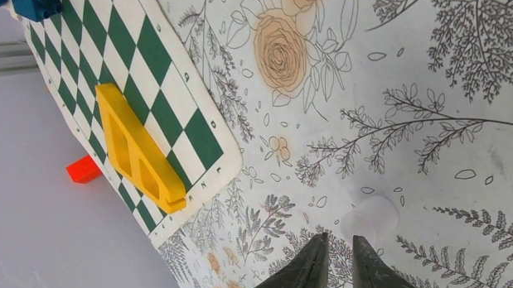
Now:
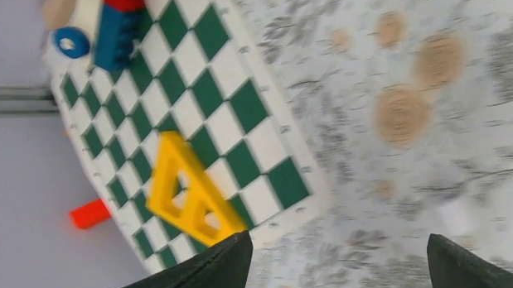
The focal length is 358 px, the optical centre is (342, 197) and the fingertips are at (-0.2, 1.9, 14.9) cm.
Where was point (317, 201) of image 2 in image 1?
[231, 160]
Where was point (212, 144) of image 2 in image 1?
[141, 97]
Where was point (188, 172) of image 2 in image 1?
[124, 129]
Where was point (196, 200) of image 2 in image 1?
[137, 159]
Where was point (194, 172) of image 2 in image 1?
[129, 129]
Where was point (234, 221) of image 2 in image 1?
[169, 181]
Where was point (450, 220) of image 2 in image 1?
[350, 189]
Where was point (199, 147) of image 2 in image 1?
[132, 101]
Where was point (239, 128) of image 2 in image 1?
[153, 78]
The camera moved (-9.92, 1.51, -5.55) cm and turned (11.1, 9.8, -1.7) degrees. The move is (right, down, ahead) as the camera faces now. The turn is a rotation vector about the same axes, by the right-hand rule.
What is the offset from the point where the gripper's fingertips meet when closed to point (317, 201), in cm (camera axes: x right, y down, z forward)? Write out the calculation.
Same point in image 1: (231, 160)
Lens distortion: small
With the camera's turn undone = (231, 160) rotated by (-11.1, -9.8, 1.7) degrees = (160, 225)
Shift in x = 160 - 317 = -157 px
Pixels from centre = 160 - 342 = -182 px
Depth = (focal length * move right - pixels from centre * move ahead) / shift = (358 * (-9.92) - (-182) * (-5.55)) / (-157) = (-3551.36 - 1010.1) / (-157) = -4561.46 / (-157) = 29.1 cm
Right of the camera = (x - centre x) * depth / focal length = (317 - 342) * 29.1 / 358 = -2.0 cm
Down from the camera = (y - centre y) * depth / focal length = (201 - 197) * 29.1 / 358 = 0.3 cm
From the fingertips = (right, down, depth) - fingertips = (-2.0, 0.3, 29.1) - (-0.2, 1.9, 14.9) = (-1.8, -1.6, 14.2) cm
Between the fingers? no
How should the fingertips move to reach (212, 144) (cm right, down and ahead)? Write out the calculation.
Same point in image 1: (141, 97)
Lens distortion: small
With the camera's turn undone = (141, 97) rotated by (-11.1, -9.8, 1.7) degrees = (64, 154)
Shift in x = 64 - 212 = -148 px
Pixels from centre = 64 - 342 = -278 px
Depth = (focal length * move right - pixels from centre * move ahead) / shift = (358 * (-9.92) - (-278) * (-5.55)) / (-148) = (-3551.36 - 1542.9) / (-148) = -5094.26 / (-148) = 34.4 cm
Right of the camera = (x - centre x) * depth / focal length = (212 - 342) * 34.4 / 358 = -12.5 cm
Down from the camera = (y - centre y) * depth / focal length = (144 - 197) * 34.4 / 358 = -5.1 cm
From the fingertips = (right, down, depth) - fingertips = (-12.5, -5.1, 34.4) - (-0.2, 1.9, 14.9) = (-12.3, -7.0, 19.5) cm
Between the fingers? no
